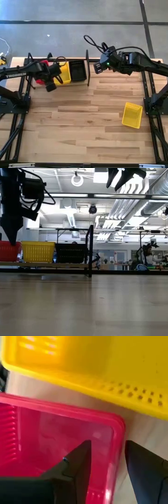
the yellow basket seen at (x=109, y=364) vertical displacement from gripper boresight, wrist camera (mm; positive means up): 58
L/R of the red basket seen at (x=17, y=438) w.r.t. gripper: left
